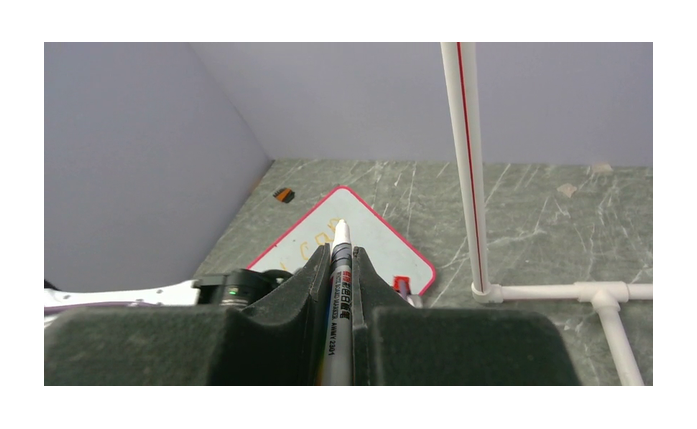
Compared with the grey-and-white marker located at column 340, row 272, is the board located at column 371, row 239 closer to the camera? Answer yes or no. no
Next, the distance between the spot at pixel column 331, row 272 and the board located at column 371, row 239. I'd say 0.518 m.
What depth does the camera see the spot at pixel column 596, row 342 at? It's roughly 0.489 m from the lens.
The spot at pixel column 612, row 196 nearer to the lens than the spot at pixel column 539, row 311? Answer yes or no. no
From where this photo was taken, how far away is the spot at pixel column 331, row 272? Approximately 0.126 m.
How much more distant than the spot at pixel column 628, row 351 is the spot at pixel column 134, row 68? Roughly 0.304 m.
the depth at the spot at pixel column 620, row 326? Close to 0.470 m.
